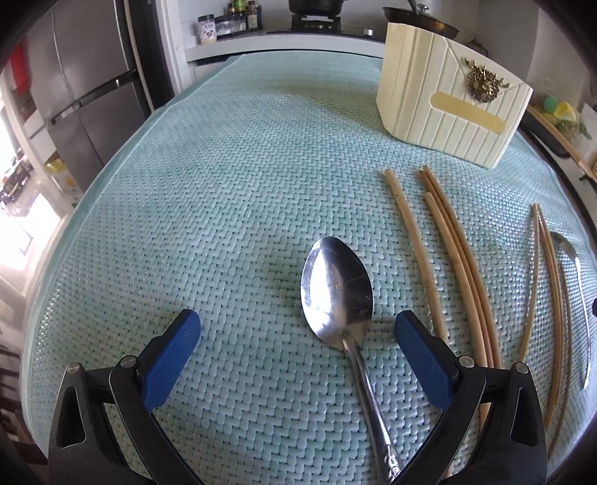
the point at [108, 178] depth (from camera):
19 cm.
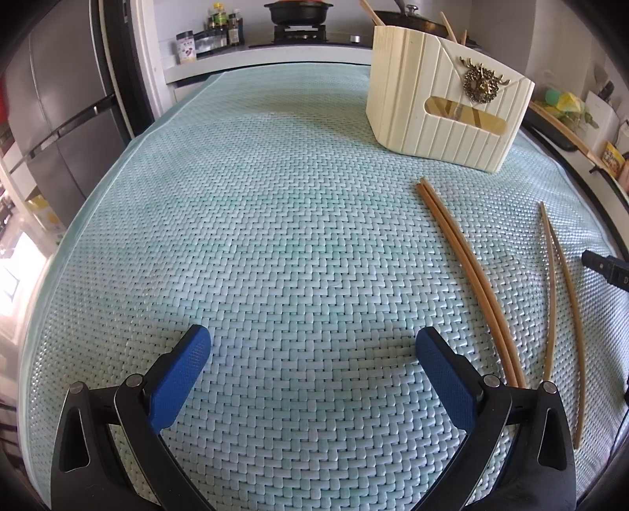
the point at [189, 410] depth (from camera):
9 cm.
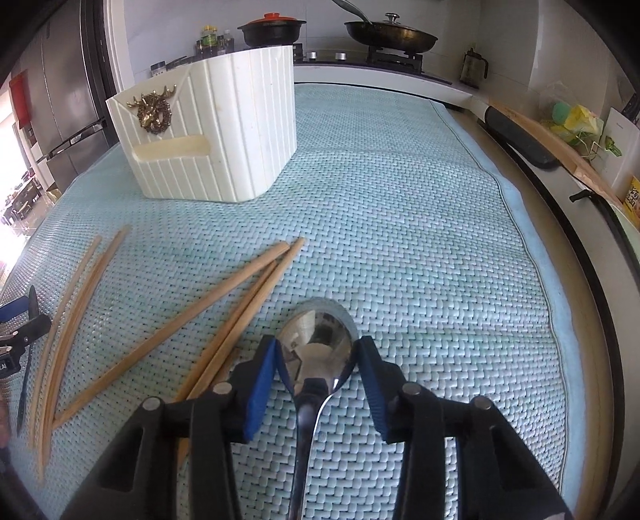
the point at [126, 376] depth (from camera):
11 cm.
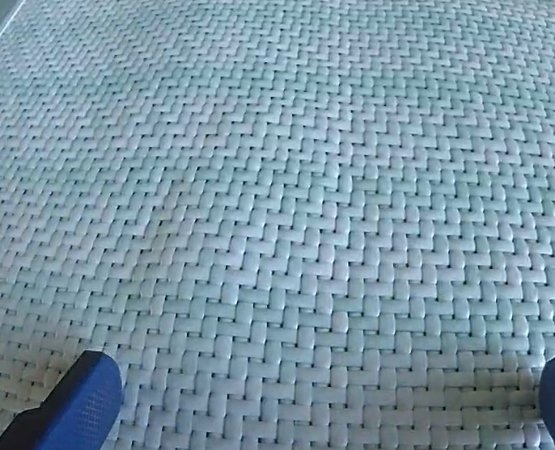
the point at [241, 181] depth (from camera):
15 cm.
